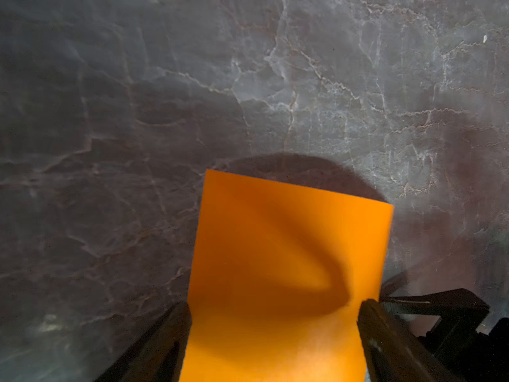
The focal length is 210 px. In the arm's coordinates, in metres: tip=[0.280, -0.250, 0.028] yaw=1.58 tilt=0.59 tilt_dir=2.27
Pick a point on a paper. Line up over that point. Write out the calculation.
Paper: at (290, 250)
Where the gripper would land: (260, 290)
Error right in the picture ~ 0.017 m
Error up in the picture ~ 0.018 m
Picture right, in the arm's axes = (cos(yaw), sin(yaw)) = (cos(1.58), sin(1.58)) = (-0.009, 1.000)
Picture up, in the arm's axes = (-sin(yaw), cos(yaw)) = (-1.000, -0.009)
Move = error right * picture right + error up * picture up = 0.017 * (-0.009, 1.000) + 0.018 * (-1.000, -0.009) = (-0.018, 0.017) m
New position = tip + move = (0.280, -0.250) + (-0.018, 0.017) = (0.262, -0.233) m
Distance to move = sqrt((-0.018)**2 + 0.017**2) = 0.025 m
Lined up already (within 0.02 m)? 0.025 >= 0.02, so no
